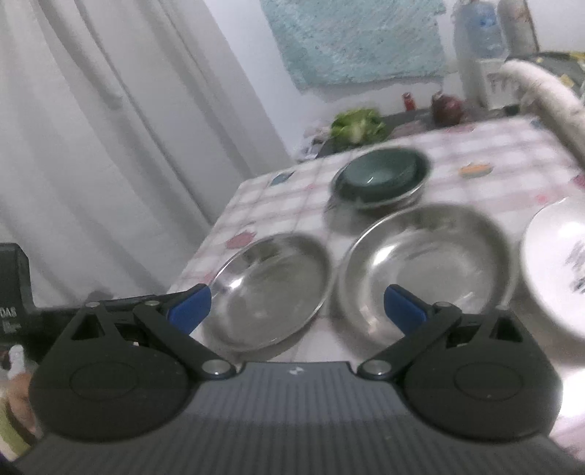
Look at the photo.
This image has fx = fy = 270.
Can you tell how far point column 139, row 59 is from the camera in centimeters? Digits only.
119.0
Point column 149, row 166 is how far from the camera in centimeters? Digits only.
126.4
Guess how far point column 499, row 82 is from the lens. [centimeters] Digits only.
128.3
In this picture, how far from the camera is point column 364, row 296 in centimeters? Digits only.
30.0
